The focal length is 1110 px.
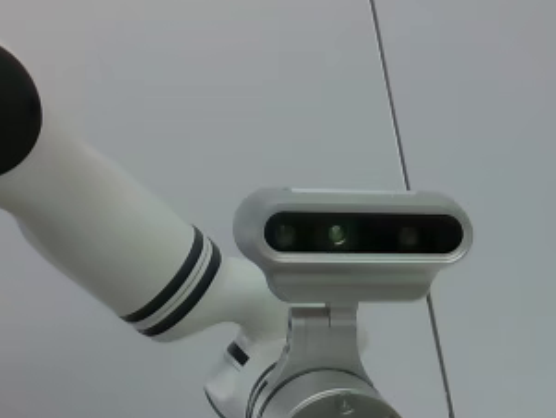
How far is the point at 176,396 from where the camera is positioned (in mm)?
864

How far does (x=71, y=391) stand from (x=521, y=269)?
35.8cm

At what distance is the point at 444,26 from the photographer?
2.812 ft

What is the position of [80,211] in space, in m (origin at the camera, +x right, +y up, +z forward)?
(-0.091, -0.002, 0.533)

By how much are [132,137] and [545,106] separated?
0.316 m

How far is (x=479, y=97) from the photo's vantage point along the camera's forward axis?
33.74 inches

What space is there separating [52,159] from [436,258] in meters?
0.177

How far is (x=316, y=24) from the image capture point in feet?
2.819

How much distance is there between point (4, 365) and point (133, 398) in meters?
0.099

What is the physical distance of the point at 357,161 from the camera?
0.860 m

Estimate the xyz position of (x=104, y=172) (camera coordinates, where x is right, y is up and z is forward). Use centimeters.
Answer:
(-8.1, 1.7, 54.4)

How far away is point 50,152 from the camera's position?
51.6 cm

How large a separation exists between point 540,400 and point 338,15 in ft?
1.100

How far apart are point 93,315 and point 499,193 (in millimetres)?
324

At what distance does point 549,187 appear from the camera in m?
0.856

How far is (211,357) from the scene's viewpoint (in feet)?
2.832

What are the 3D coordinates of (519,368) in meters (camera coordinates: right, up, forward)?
(0.189, -0.125, 0.857)

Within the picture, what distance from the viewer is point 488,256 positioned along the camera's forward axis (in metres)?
0.857
